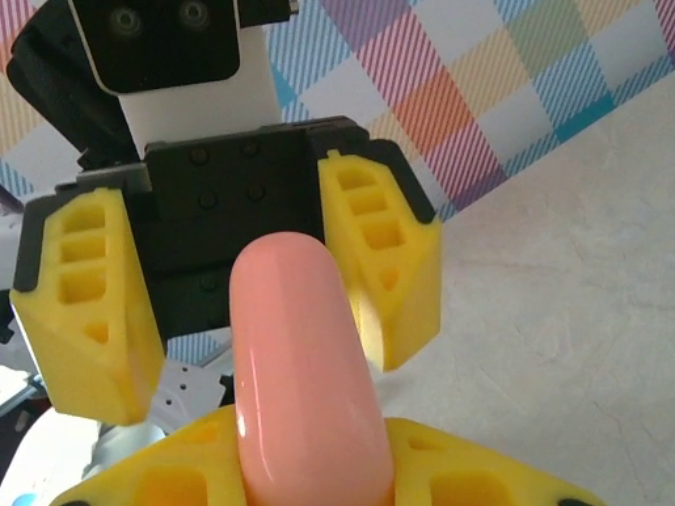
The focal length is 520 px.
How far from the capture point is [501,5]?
0.644m

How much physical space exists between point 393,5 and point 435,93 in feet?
0.412

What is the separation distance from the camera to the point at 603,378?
44.3 centimetres

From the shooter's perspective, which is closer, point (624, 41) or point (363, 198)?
point (363, 198)

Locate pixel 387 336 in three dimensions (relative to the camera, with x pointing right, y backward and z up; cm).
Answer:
(1.2, -12.2, -2.0)

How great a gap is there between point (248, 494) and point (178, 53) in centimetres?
11.8

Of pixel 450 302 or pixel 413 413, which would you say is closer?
pixel 413 413

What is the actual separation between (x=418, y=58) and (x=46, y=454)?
0.845 metres

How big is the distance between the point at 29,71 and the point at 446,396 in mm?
451

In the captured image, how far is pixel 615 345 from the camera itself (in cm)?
45.7

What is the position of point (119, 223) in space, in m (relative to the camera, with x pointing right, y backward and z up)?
(-0.055, -0.129, 0.008)

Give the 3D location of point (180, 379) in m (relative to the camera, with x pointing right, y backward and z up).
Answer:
(-0.146, -0.472, -0.118)

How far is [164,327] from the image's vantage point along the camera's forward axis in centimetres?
16.8

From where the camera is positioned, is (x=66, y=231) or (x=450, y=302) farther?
(x=450, y=302)

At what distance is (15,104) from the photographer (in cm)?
60.5

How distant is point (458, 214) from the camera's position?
71.5 cm

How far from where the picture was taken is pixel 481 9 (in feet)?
2.108

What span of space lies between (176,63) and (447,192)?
0.659 meters

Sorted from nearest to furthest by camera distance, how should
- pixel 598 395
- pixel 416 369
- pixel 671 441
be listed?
1. pixel 671 441
2. pixel 598 395
3. pixel 416 369

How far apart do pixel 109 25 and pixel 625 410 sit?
44.4 cm

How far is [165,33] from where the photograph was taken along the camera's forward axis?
0.135 meters

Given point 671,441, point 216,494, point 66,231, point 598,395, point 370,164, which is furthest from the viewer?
point 598,395

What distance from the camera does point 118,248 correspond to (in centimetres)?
12.2
